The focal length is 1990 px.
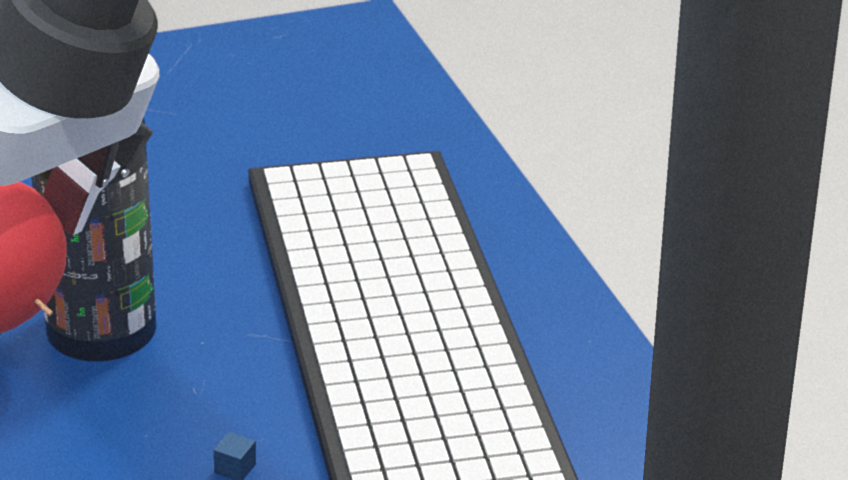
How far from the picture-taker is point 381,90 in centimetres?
142.5

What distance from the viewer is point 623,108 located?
2.99 m

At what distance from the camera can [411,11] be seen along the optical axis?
321.4 centimetres

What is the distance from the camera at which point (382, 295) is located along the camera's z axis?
119.5 cm

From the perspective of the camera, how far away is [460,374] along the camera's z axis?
44.71 inches

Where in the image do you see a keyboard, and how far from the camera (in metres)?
(401,325), 1.171 metres

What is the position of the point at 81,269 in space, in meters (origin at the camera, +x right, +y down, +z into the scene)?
(-0.193, 0.017, 1.123)

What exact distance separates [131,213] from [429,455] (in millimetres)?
216

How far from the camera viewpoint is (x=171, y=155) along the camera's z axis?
4.415ft

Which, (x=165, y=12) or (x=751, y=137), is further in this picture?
(x=165, y=12)

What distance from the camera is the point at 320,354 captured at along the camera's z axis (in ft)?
3.76

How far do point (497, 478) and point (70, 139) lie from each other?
311 millimetres

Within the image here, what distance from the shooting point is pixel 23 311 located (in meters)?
0.96

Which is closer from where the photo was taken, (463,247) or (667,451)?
(667,451)

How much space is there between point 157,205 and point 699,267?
0.76m

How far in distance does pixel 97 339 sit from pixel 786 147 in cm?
66.9

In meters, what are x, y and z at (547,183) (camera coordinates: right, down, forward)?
(0.174, -0.080, 2.813)

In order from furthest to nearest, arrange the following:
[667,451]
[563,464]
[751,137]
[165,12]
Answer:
[165,12], [563,464], [667,451], [751,137]
